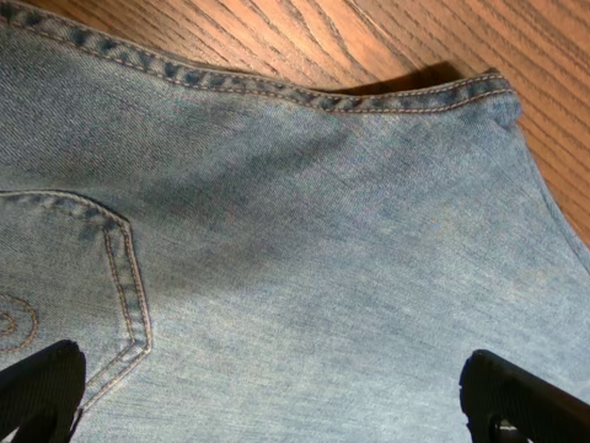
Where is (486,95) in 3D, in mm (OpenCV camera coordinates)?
(84, -55, 179)

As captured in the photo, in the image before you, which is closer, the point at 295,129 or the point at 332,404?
the point at 295,129

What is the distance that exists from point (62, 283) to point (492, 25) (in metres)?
0.202

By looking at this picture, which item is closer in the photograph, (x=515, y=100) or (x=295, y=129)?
(x=295, y=129)

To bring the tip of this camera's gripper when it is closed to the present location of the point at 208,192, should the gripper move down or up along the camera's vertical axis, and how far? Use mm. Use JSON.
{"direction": "up", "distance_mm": 45}

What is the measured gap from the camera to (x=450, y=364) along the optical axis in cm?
25.5

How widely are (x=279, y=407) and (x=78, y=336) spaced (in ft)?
0.364

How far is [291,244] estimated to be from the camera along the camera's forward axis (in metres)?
0.179

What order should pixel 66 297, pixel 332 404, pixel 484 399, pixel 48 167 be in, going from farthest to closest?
pixel 332 404 → pixel 66 297 → pixel 48 167 → pixel 484 399

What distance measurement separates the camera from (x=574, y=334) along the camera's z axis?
290 millimetres

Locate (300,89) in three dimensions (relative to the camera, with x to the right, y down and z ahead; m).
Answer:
(0.002, -0.050, 0.151)

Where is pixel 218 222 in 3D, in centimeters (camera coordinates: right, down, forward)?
(-3.2, 0.0, 16.3)

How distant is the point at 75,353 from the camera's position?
0.296 ft

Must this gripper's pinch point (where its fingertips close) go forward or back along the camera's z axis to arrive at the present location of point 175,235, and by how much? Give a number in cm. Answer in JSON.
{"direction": "forward", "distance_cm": 6.4}

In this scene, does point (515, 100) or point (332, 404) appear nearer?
point (515, 100)

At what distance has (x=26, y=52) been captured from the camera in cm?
11.7

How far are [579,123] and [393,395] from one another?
0.594 feet

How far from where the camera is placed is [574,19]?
7.05 inches

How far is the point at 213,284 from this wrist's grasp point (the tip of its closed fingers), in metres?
0.085

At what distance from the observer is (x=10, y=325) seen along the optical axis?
0.151m

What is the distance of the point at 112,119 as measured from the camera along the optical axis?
0.439ft

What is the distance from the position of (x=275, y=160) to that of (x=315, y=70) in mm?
37

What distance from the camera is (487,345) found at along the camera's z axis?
0.260 metres

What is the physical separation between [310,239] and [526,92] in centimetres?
12.0

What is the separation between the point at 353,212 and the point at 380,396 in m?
0.128

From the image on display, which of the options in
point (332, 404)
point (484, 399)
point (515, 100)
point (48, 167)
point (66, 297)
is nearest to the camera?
point (484, 399)

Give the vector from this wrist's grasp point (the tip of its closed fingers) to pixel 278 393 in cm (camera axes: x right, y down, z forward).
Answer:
(-0.3, 5.6, 11.5)
